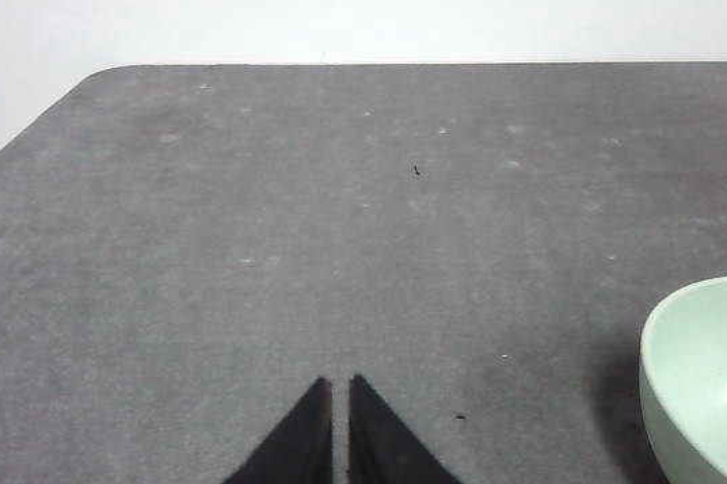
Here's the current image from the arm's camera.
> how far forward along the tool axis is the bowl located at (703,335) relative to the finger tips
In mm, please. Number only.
125
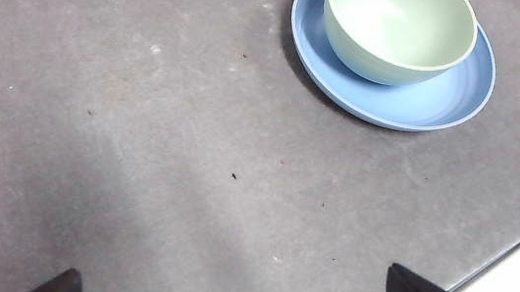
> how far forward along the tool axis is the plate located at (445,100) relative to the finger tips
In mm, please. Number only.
313
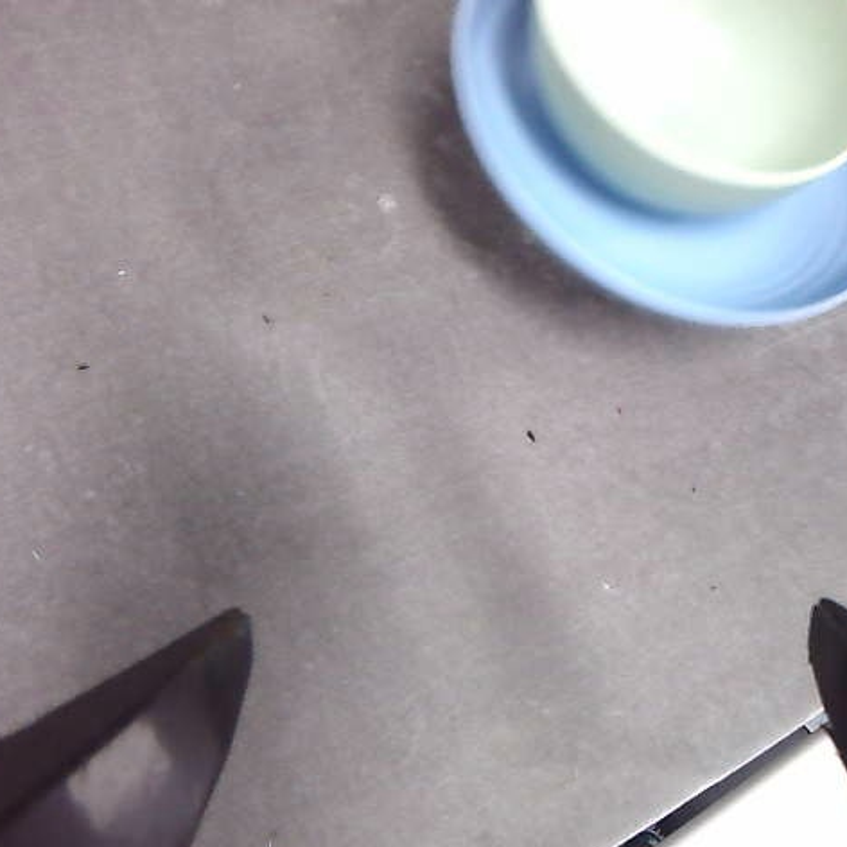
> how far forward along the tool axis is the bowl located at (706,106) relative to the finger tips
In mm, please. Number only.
328
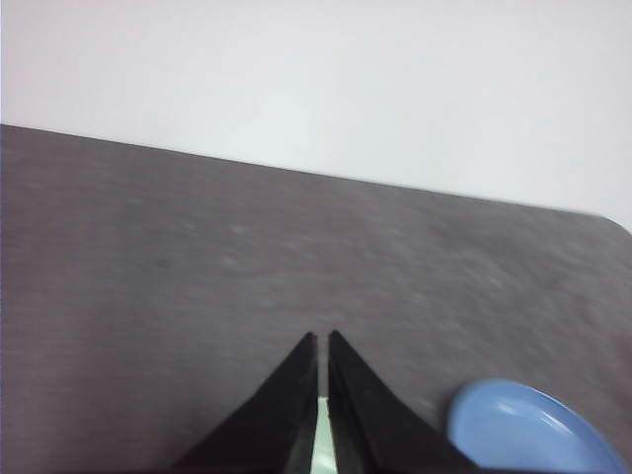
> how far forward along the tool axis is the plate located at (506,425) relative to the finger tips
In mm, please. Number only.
275
